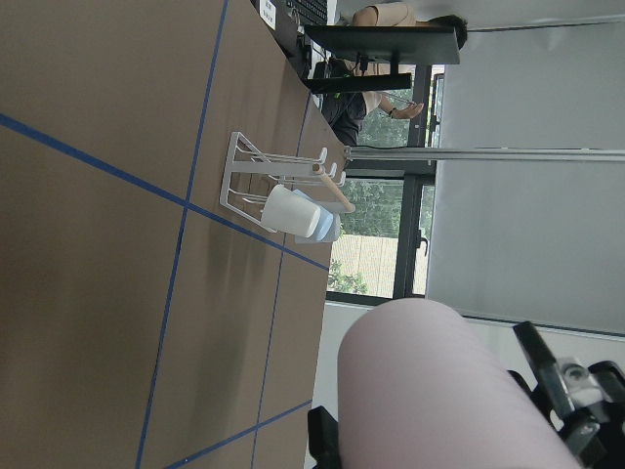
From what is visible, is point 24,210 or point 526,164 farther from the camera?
point 526,164

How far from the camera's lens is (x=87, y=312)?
514 mm

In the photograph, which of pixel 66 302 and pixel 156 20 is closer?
pixel 66 302

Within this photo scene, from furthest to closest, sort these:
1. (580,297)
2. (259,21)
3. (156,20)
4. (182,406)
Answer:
(580,297) → (259,21) → (182,406) → (156,20)

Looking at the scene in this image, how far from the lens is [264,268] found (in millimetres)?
959

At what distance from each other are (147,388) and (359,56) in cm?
94.9

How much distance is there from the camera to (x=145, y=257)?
600mm

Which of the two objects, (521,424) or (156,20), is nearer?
(521,424)

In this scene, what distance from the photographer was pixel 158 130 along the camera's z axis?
0.607m

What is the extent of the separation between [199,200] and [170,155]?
0.097m

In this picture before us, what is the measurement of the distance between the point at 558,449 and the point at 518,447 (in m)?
0.018

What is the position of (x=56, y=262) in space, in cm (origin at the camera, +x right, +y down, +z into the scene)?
(-26.6, 2.6, 46.9)

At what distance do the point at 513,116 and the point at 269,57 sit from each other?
2.150 meters

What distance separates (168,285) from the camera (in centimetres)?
65.0

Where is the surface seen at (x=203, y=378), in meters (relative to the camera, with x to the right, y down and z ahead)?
(-0.184, 0.238, 0.763)

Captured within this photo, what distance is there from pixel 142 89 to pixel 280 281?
0.580 metres

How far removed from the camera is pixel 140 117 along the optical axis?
1.872ft

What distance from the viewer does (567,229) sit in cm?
237.7

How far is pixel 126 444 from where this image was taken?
0.594m

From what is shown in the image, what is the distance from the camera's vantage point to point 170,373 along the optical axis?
2.206 feet

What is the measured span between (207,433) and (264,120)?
1.938 ft

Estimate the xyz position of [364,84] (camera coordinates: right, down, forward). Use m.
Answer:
(0.138, -0.406, 1.209)

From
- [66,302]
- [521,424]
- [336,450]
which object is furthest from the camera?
[66,302]
